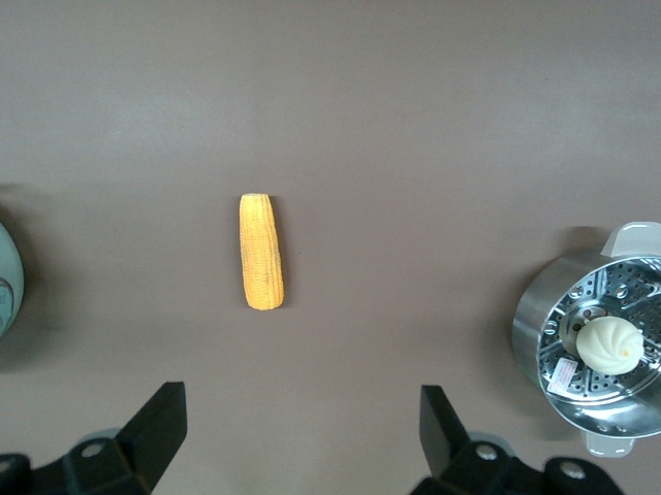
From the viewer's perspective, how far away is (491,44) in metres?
0.500

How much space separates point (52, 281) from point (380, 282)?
0.467 metres

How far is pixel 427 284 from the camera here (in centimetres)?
55.5

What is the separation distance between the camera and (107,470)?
0.098 metres

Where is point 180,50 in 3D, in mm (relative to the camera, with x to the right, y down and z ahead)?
(-196, -256, 508)

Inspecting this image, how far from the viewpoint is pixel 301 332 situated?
0.572 m

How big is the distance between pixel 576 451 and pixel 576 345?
0.556 feet

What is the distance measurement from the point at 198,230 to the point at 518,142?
444mm

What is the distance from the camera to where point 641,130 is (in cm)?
51.5

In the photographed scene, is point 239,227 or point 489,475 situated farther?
point 239,227

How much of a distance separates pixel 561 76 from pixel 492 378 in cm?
42.0

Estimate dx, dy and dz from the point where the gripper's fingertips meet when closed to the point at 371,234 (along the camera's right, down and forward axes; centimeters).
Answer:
(6.3, -7.9, 38.1)

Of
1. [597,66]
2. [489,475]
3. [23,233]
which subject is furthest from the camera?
[23,233]

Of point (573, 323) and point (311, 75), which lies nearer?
point (311, 75)

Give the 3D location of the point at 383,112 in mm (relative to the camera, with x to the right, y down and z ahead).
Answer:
(65, -177, 517)

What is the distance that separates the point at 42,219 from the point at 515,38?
0.674 metres

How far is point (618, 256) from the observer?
1.588ft

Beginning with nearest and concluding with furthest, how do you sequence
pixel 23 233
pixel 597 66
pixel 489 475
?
pixel 489 475
pixel 597 66
pixel 23 233

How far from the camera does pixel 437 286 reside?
1.822ft

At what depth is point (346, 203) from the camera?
0.538m

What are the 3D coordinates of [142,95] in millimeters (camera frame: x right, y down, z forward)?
(-250, -202, 519)

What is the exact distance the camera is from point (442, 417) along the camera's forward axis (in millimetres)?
122

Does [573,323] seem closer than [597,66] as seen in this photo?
No

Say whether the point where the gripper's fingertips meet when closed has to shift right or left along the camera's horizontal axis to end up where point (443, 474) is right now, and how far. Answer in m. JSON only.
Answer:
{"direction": "right", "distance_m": 0.038}

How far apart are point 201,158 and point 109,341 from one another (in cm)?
30.3

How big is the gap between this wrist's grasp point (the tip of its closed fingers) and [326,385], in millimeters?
444

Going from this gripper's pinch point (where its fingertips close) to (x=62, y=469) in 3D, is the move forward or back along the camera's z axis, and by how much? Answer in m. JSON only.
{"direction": "back", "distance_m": 0.061}
